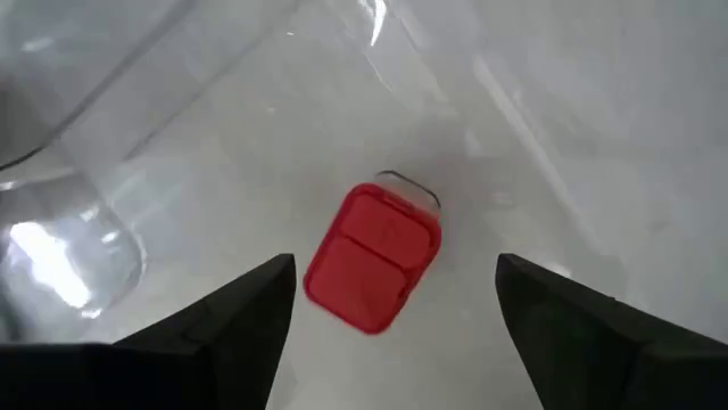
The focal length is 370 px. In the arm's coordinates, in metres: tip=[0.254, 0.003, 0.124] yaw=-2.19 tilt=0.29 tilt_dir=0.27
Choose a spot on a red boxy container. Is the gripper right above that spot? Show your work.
Red boxy container: at (373, 256)
Spot straight below the gripper: (417, 232)
Error right in the image ≈ -0.019 m
Error up in the image ≈ -0.011 m
Image right, in the arm's axes = (cos(yaw), sin(yaw)) = (cos(-2.19), sin(-2.19)) = (-0.580, -0.814)
Image up, in the arm's axes = (-sin(yaw), cos(yaw)) = (0.814, -0.580)
Move = error right × image right + error up × image up = -0.019 × (-0.580, -0.814) + (-0.011) × (0.814, -0.580) = (0.002, 0.022) m
New position = tip + move = (0.254, 0.003) + (0.002, 0.022) = (0.256, 0.025) m
Distance to move = √(0.002² + 0.022²) = 0.022 m
Lined up (within 0.02 m)? 0.022 ≥ 0.02, so no
